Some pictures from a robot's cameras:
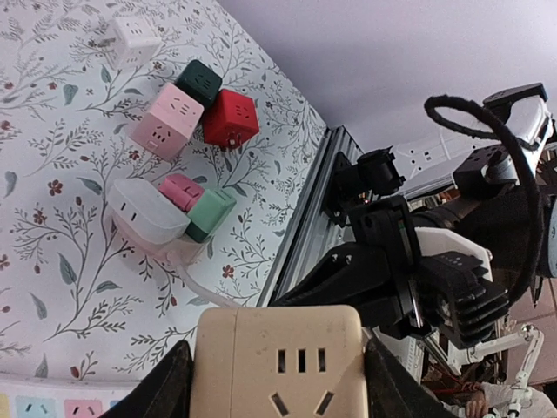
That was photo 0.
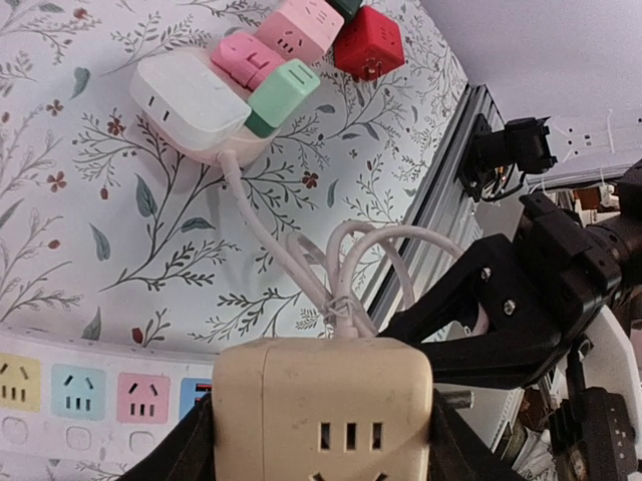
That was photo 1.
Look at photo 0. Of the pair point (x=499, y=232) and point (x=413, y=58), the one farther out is point (x=413, y=58).
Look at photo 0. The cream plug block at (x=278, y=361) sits 0.083 metres from the camera.
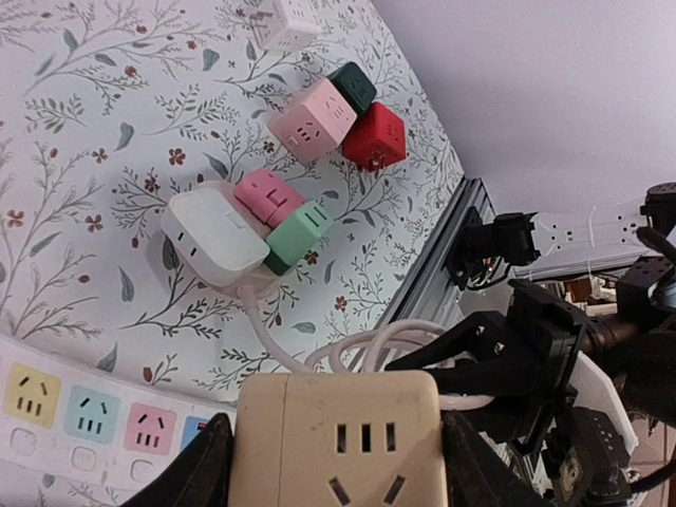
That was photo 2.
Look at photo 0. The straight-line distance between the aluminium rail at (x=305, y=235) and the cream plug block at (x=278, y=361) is 0.419 metres.
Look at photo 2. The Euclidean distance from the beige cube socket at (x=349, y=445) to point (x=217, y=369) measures 0.228 metres.
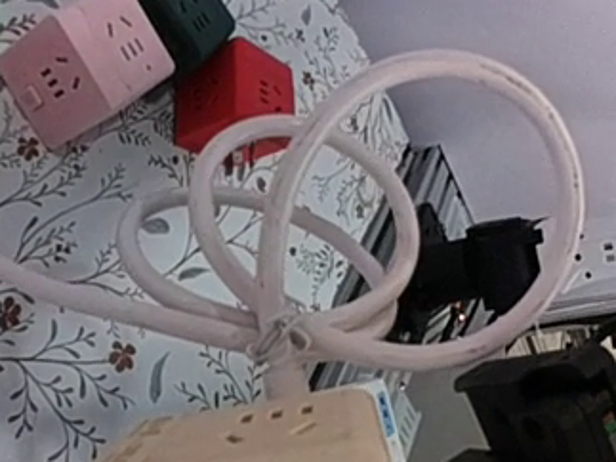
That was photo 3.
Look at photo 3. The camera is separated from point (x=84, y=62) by 0.287 metres.
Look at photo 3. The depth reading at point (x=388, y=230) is 0.639 metres.
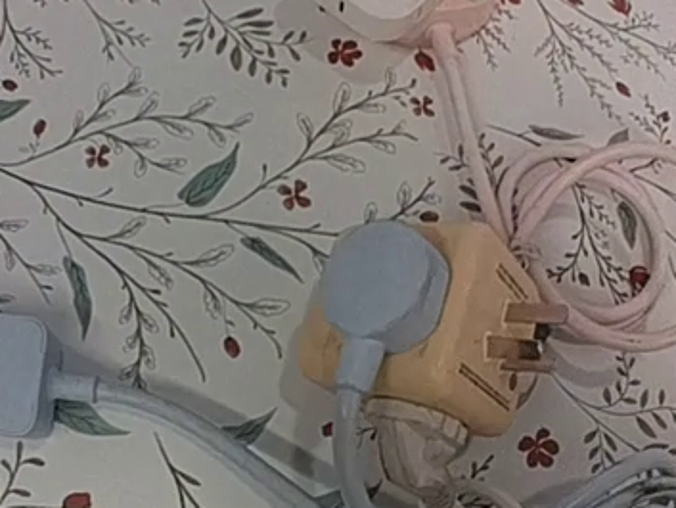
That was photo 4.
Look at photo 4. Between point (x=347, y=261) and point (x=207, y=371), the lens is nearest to point (x=347, y=261).
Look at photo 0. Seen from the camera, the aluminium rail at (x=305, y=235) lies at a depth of 0.500 metres.
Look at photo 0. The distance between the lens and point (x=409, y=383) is 0.064 metres.
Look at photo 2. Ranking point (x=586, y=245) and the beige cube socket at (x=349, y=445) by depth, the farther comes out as point (x=586, y=245).
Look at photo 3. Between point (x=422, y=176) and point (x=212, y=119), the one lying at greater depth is point (x=422, y=176).
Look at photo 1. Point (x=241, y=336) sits 0.258 metres from the camera.
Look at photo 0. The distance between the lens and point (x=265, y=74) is 0.588 metres.
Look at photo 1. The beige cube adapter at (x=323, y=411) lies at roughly 0.075 metres from the camera.
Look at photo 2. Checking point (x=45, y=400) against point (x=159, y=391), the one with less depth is point (x=45, y=400).
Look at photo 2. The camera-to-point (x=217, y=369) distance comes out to 0.278 metres.
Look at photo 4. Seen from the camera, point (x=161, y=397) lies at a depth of 0.236 metres.
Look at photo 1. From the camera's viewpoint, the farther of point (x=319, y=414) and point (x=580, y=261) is point (x=580, y=261).
